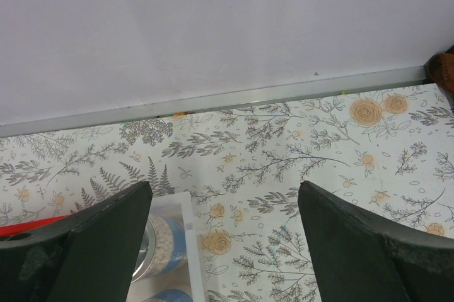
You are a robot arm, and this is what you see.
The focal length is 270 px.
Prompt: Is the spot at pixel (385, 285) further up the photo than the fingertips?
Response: no

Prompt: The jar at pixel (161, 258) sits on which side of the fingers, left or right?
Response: left

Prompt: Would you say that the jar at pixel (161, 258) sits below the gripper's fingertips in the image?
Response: yes

